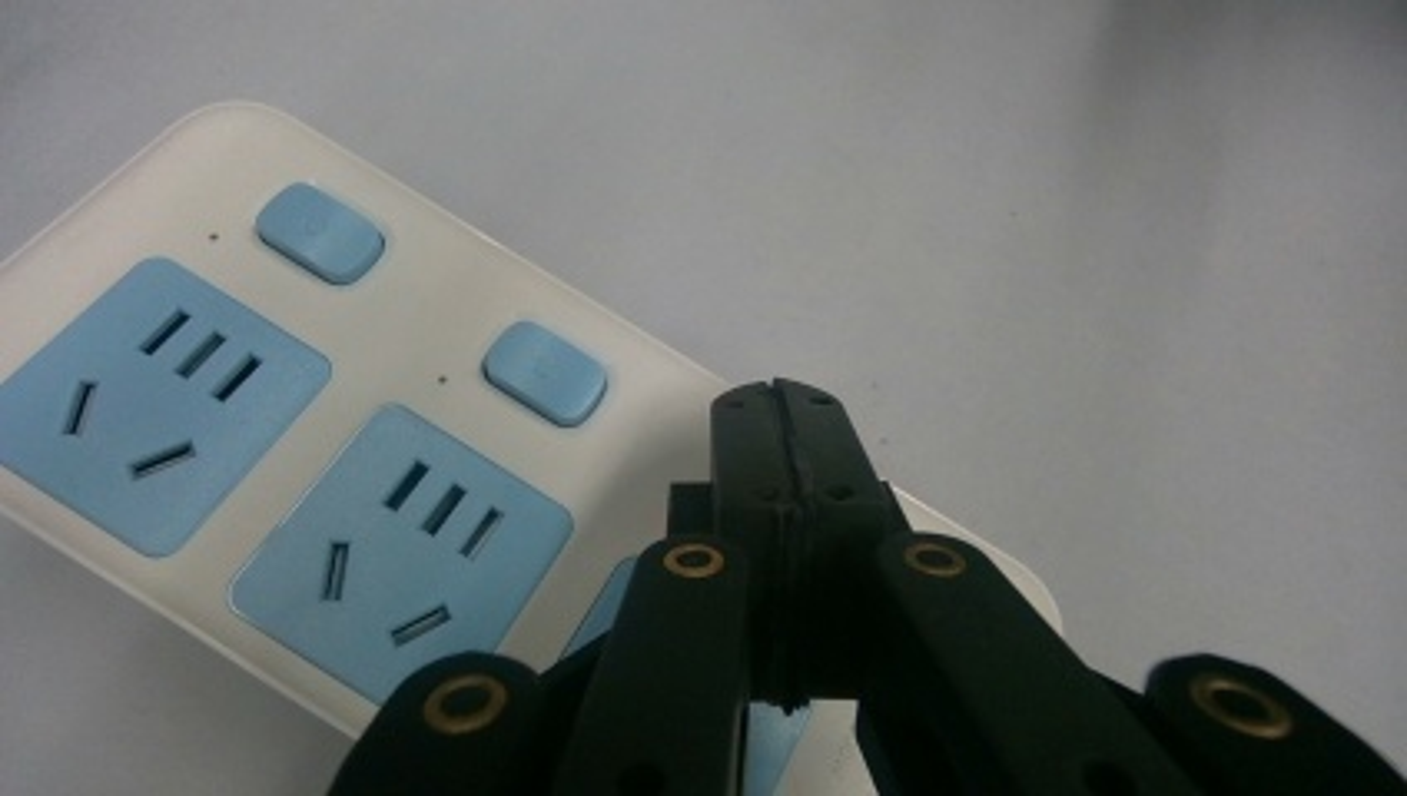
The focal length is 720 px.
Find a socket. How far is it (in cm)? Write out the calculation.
Location: (389, 578)
Edges: (304, 498), (507, 630)
Size in pixels = √((507 - 304)² + (630 - 498)²) = 242 px
True size ≈ 3.4 cm
Distance from the camera = focal length × true size / size in pixels = 720 × 3.4 / 242 = 10.1 cm
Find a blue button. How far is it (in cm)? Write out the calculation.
Location: (313, 230)
Edges: (270, 203), (369, 263)
Size in pixels = √((369 - 270)² + (263 - 203)²) = 116 px
True size ≈ 1.9 cm
Distance from the camera = focal length × true size / size in pixels = 720 × 1.9 / 116 = 11.8 cm
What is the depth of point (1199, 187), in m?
0.192
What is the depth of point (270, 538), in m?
0.099
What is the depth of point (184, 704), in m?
0.115
